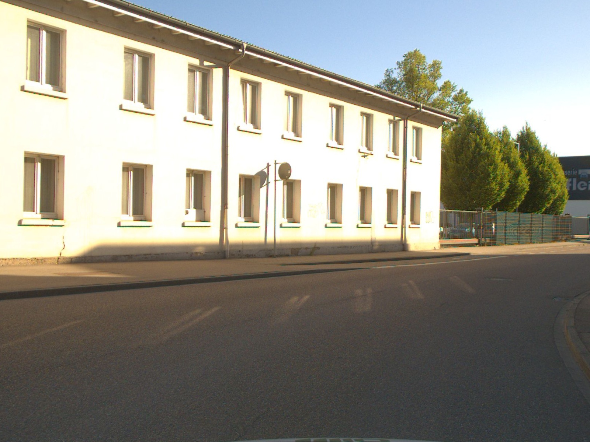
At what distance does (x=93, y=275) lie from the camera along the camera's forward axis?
13.0 meters

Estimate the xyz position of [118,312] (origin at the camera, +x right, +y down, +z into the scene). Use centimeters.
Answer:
(-272, 134, 926)

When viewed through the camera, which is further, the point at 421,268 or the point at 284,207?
the point at 284,207

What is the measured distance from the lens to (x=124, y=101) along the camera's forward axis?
16283 millimetres

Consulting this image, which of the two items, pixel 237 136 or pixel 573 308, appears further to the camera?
pixel 237 136

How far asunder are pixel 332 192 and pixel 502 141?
68.7 feet

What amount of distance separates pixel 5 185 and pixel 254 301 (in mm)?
6997

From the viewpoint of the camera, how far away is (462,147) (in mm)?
36636

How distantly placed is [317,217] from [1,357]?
675 inches

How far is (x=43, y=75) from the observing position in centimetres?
1473

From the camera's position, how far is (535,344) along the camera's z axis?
7837 mm

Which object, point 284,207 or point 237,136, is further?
point 284,207

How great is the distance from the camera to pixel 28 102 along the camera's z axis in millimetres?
14248

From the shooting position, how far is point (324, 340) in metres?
7.57

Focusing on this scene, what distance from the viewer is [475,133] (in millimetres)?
36622

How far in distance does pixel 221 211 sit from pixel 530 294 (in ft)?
31.8

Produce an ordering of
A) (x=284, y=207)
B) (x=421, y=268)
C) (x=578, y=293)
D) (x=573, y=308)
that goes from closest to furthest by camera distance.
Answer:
(x=573, y=308) → (x=578, y=293) → (x=421, y=268) → (x=284, y=207)

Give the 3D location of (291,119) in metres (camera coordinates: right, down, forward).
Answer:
(-0.13, -3.54, 21.81)

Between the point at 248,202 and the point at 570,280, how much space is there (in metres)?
10.5

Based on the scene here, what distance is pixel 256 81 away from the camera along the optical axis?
2017 centimetres

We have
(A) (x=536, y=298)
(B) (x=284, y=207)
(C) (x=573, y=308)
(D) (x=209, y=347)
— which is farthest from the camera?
(B) (x=284, y=207)

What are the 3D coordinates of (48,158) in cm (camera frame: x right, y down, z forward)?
(-613, -147, 1497)

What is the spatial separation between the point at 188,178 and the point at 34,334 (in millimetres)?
11156
